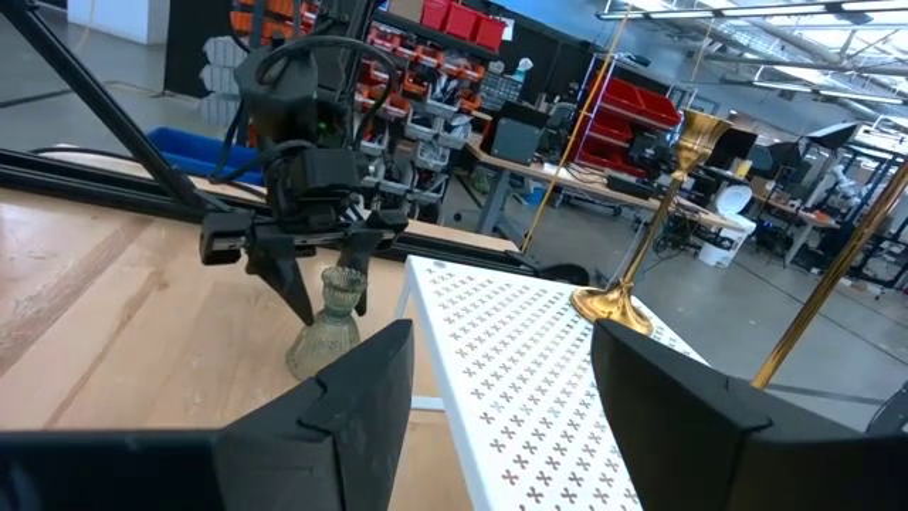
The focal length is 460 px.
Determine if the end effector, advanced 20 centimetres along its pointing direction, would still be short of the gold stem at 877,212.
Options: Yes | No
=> No
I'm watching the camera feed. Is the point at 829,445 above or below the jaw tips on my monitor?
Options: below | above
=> below
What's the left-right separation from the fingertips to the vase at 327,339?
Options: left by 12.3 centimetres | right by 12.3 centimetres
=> left by 12.3 centimetres
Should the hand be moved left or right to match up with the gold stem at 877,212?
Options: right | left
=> right
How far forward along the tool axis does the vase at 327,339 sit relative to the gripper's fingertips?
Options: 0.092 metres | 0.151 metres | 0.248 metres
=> 0.248 metres
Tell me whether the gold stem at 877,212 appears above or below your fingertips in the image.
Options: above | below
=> above
